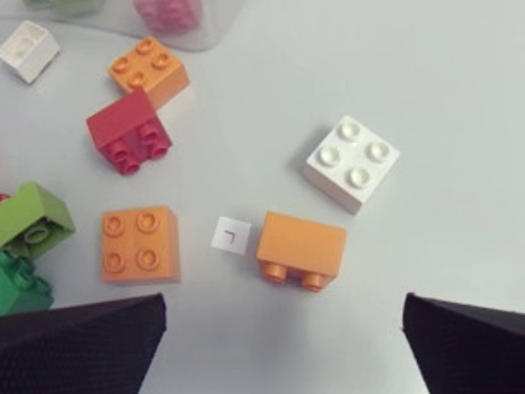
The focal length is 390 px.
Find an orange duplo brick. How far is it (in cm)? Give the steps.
Location: (302, 243)
Edges: (258, 243), (340, 263)
Size in pixels = √((340 - 258)² + (263 - 243)²) = 84 px
True size ≈ 3.2 cm
Distance from the camera = focal length × true size / size in pixels = 390 × 3.2 / 84 = 14.9 cm
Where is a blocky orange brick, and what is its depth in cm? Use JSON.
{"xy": [150, 69], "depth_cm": 18.4}
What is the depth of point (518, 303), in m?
0.170
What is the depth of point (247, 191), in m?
0.185
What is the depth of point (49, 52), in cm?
20.2
